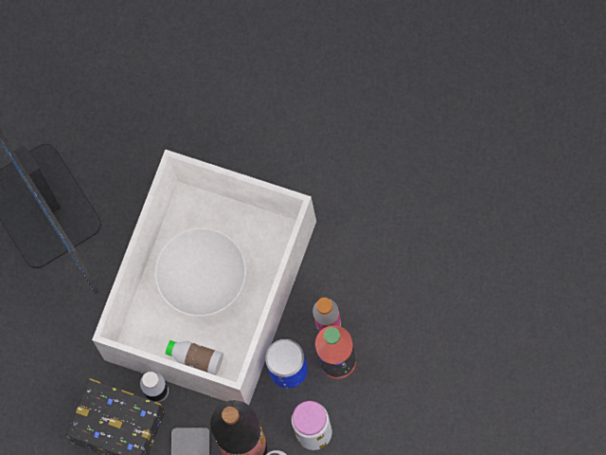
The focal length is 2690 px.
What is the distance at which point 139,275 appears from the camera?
528.9 cm

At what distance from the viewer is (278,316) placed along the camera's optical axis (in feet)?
17.199

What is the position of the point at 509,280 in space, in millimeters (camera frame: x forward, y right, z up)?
(5266, 406, -103)

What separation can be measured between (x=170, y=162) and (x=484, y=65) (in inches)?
26.35

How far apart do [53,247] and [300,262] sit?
493 millimetres

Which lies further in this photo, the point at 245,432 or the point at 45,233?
the point at 45,233

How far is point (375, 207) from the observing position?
5325mm

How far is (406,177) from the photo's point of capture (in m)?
5.337

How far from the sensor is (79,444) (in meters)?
5.203

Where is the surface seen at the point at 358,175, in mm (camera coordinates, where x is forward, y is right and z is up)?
(5345, 110, 103)

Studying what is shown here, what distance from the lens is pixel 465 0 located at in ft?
17.820

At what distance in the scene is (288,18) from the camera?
5.446 m

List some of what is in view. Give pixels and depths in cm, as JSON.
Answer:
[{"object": "can", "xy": [286, 363], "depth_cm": 513.6}]

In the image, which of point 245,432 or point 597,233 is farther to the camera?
point 597,233

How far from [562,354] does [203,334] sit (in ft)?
2.310

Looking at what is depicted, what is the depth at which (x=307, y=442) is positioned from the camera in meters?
5.124

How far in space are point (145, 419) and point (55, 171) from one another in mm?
563
